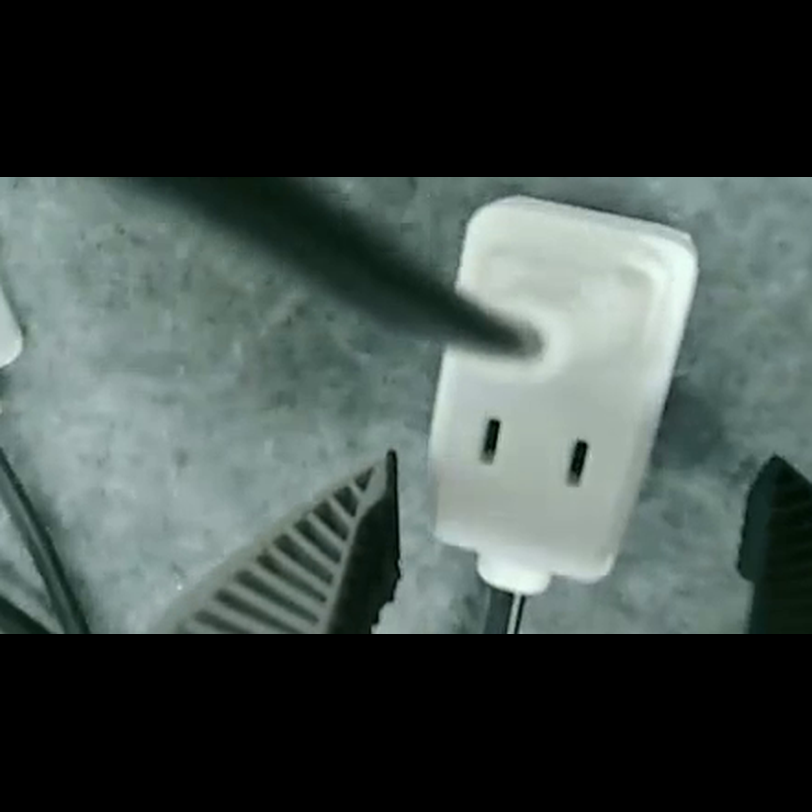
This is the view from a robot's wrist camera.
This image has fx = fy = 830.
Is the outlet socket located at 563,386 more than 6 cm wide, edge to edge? Nope
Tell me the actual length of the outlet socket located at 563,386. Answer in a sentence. I'd guess 5.4 cm.
